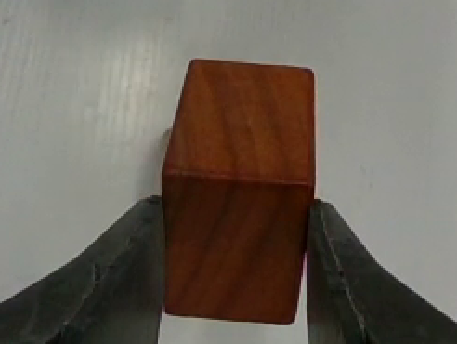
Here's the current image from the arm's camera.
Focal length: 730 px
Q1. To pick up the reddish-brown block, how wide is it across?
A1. 1.1 inches

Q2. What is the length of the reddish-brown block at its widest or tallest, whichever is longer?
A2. 2.3 inches

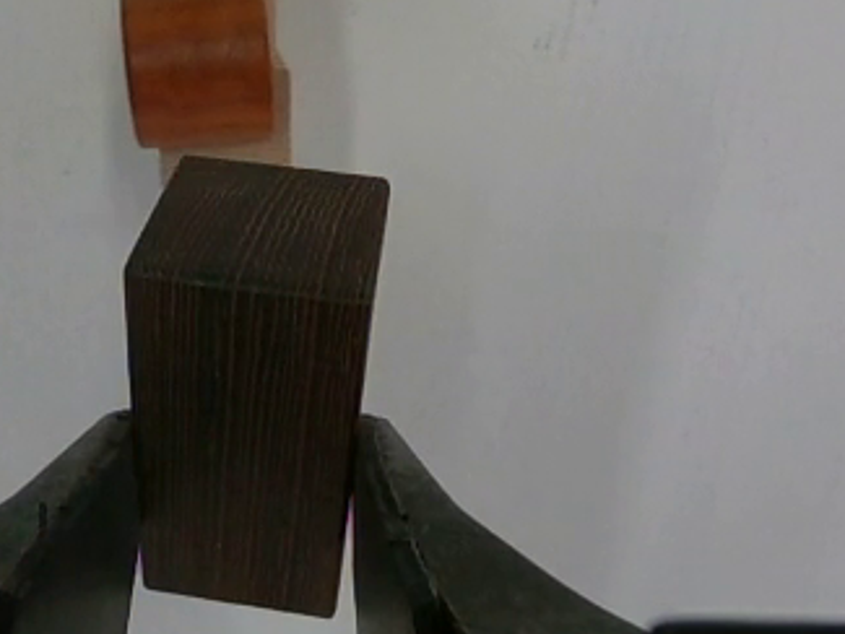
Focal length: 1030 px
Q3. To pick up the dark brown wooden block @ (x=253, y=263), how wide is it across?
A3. 1.1 inches

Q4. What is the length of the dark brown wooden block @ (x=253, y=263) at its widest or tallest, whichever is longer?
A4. 2.5 inches

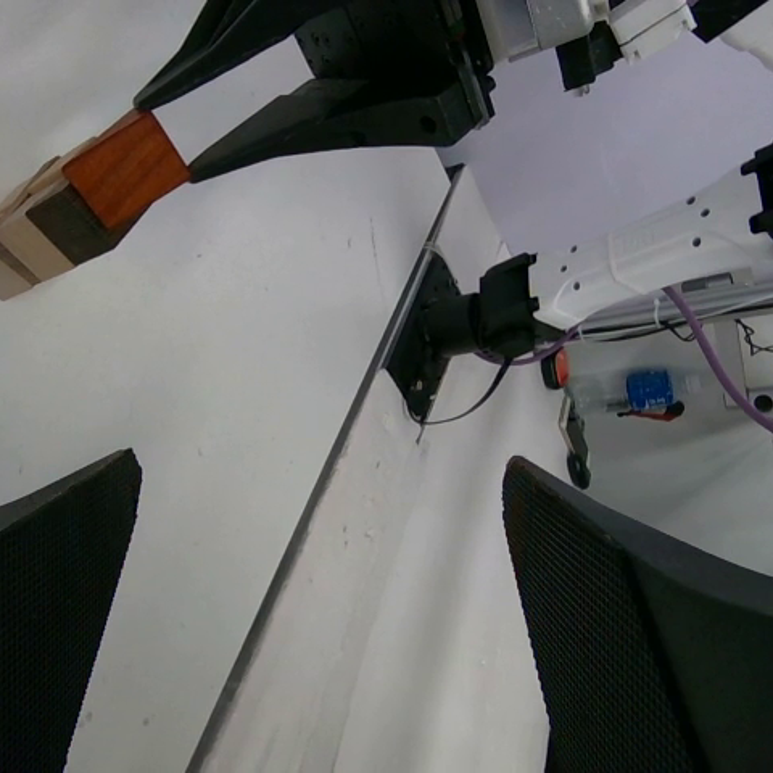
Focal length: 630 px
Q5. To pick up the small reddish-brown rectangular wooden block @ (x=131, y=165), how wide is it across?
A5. 1.6 inches

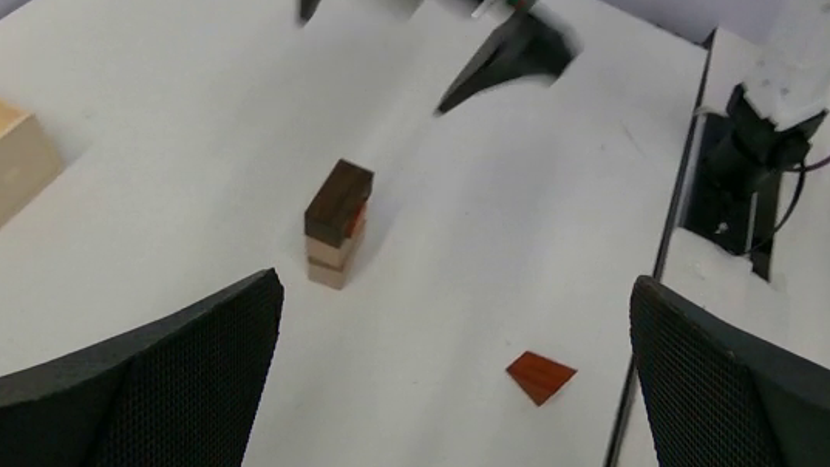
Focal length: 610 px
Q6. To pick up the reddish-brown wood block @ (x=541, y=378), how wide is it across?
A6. 1.6 inches

